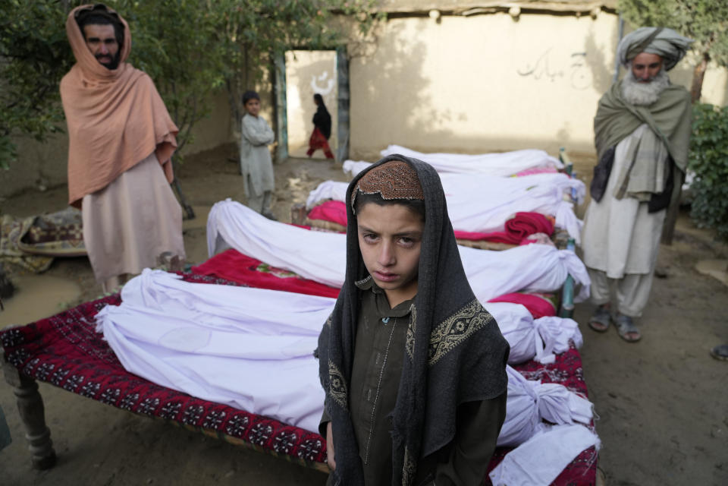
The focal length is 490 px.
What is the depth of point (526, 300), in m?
2.855
